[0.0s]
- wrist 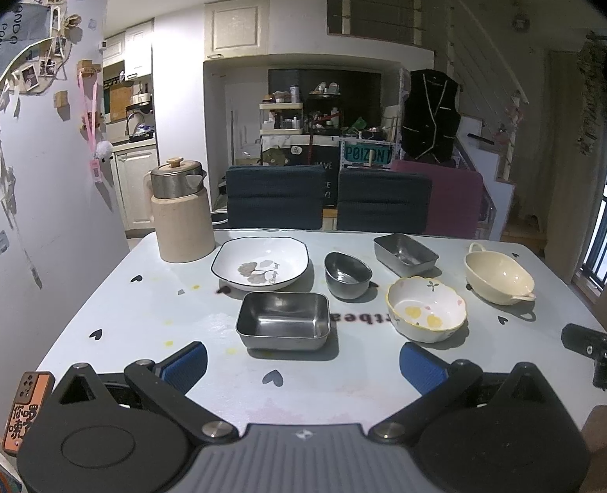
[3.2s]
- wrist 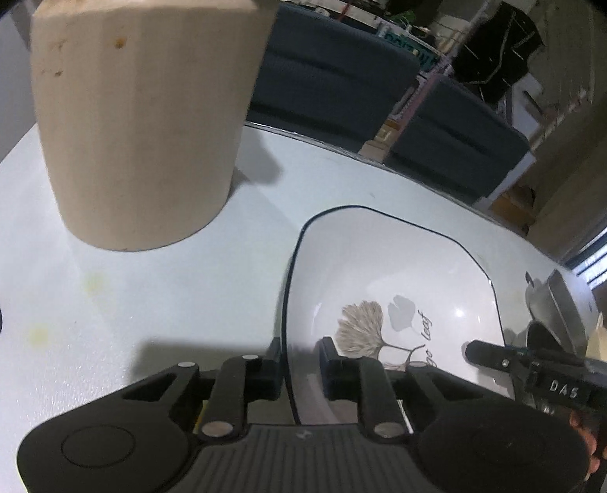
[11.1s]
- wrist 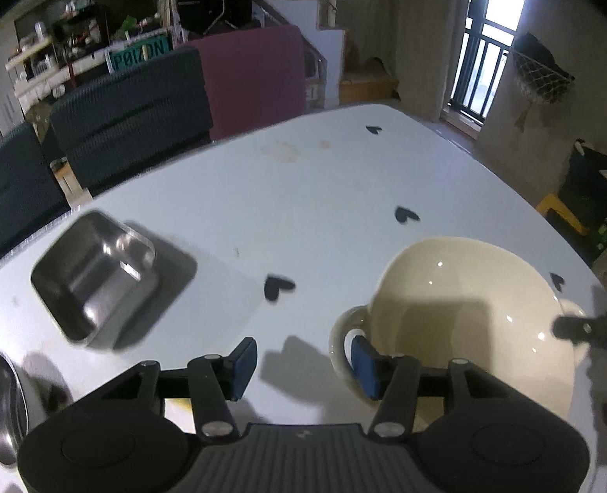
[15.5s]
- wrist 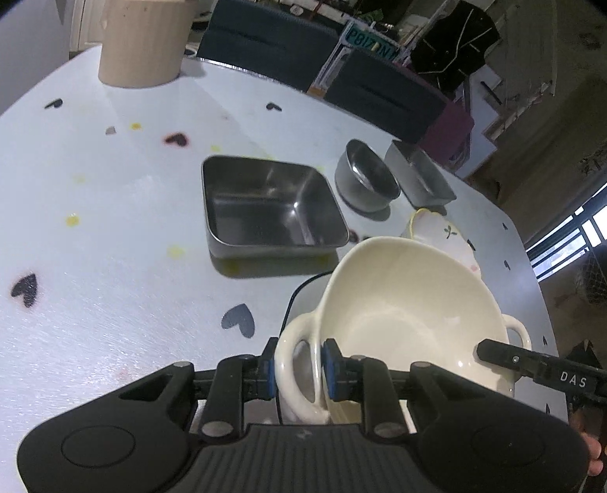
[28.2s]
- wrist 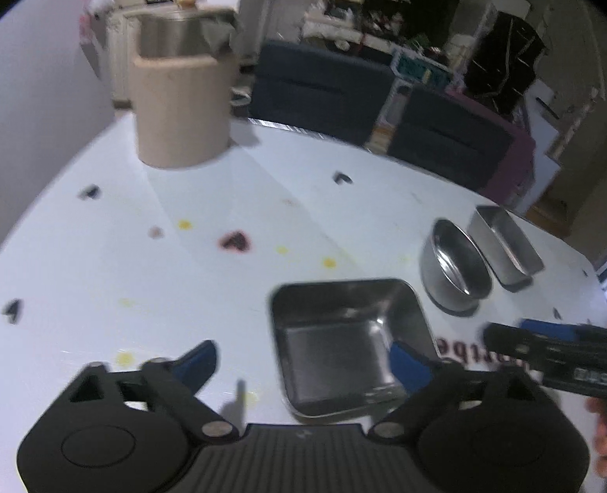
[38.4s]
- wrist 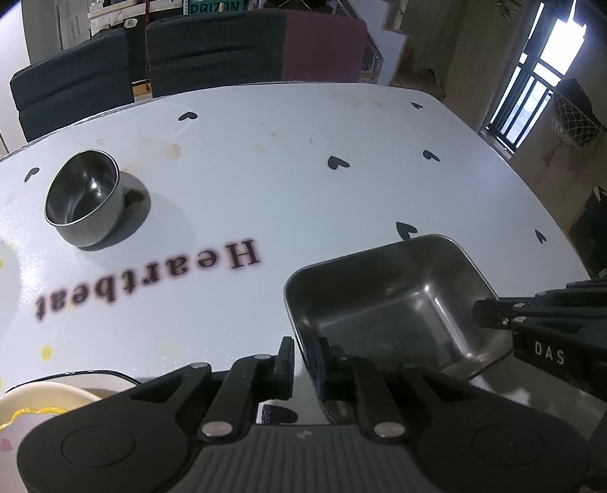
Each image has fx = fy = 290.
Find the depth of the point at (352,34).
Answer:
148.3 cm
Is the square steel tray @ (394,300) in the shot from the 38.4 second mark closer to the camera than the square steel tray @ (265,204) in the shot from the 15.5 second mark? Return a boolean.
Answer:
true
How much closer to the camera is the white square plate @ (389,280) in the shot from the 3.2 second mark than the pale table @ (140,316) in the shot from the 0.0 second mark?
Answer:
25.0 cm
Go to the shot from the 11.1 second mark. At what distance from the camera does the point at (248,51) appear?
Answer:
135.1 cm
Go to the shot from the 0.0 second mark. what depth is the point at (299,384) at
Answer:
35.9 cm
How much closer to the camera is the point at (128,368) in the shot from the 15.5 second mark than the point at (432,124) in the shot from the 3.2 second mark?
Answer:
45.2 cm
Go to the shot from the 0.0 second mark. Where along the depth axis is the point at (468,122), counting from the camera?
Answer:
183.3 cm
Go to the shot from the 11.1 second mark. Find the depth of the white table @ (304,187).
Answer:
31.8 cm
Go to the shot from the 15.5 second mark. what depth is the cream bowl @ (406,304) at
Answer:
20.6 cm
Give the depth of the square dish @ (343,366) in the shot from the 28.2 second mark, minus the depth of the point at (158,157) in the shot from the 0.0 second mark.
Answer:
-189.8 cm
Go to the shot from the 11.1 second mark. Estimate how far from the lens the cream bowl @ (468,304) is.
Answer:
19.4 cm
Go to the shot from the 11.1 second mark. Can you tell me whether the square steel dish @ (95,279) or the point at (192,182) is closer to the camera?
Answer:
the square steel dish @ (95,279)
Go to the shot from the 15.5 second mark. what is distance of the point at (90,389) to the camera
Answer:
14.6 cm
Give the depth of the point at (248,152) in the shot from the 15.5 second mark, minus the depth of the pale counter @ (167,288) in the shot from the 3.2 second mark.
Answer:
18.1 cm
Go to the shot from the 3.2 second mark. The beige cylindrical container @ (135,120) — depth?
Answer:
10.8 cm
